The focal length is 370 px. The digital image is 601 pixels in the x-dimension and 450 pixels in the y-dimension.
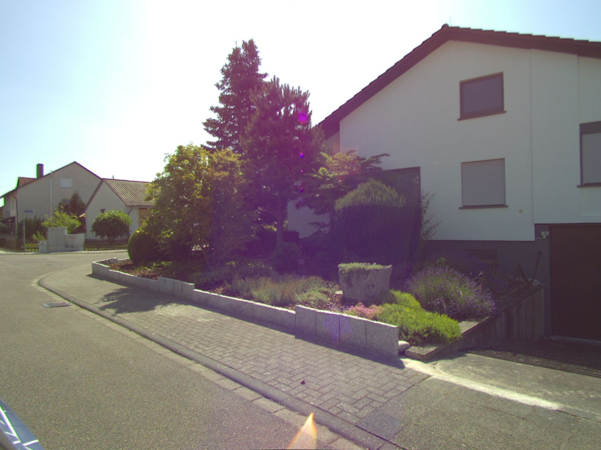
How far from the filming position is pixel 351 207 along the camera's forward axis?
845 cm

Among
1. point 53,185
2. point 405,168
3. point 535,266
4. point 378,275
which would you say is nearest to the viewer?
point 378,275

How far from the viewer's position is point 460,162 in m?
11.8

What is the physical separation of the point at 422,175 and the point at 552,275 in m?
4.67

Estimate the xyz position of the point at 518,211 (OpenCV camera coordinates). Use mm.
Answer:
(6345, -394, 10956)

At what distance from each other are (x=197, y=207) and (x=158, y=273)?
2128 mm

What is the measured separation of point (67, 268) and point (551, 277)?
56.7ft

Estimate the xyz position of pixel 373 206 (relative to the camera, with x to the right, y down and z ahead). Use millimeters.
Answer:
(1668, -421, 8584)

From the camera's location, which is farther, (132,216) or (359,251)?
(132,216)

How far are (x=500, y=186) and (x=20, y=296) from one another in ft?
43.2

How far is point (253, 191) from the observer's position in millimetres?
11129

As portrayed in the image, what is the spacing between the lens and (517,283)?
7779 millimetres

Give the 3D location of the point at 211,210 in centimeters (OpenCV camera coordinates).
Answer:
(-234, -37, 983)

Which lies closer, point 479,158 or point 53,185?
point 479,158

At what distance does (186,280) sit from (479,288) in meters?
6.30

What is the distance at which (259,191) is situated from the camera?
1176 cm

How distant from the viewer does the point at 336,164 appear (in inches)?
430

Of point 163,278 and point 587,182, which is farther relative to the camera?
point 587,182

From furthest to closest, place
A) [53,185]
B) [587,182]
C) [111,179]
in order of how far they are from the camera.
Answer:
[53,185], [111,179], [587,182]

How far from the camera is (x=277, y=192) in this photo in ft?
41.0

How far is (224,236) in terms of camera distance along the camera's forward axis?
10106 millimetres

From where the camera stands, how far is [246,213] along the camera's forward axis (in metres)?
10.5

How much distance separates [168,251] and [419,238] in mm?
7527
